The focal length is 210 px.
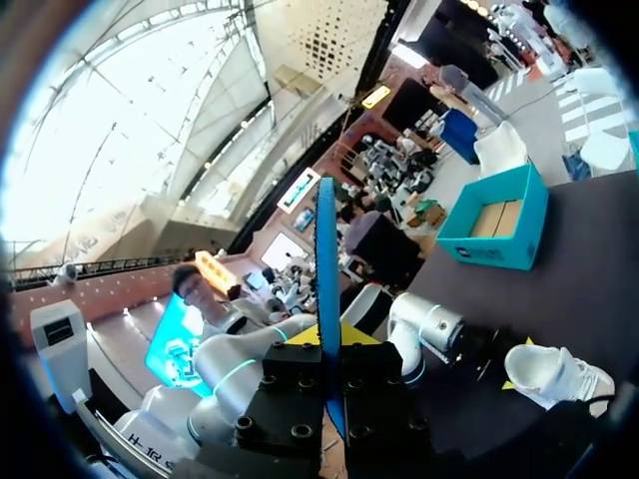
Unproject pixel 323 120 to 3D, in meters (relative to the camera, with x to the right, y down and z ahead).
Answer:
(-0.326, -4.431, 6.498)

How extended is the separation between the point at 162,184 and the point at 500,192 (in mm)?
5701

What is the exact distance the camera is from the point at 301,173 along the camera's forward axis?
7145mm

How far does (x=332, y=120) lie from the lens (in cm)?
651.2

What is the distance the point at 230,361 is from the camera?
328 mm

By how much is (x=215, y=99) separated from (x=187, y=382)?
5.215 m

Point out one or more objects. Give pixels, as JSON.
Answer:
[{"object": "shoe", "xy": [554, 374]}, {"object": "insole", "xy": [326, 250]}]

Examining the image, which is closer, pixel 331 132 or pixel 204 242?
pixel 204 242

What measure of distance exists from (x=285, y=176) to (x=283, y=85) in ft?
10.724

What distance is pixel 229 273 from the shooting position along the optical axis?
493.2cm

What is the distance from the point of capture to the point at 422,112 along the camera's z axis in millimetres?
4583

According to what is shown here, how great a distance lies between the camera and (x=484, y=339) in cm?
30.2

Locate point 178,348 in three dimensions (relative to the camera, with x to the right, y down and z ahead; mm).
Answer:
(-1164, 776, 1117)

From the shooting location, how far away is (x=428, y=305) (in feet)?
1.477

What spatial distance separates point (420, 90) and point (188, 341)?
6.627 m

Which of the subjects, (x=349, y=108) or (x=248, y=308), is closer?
(x=248, y=308)

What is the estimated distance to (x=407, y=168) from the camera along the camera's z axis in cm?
414.9

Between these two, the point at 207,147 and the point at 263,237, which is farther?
the point at 263,237
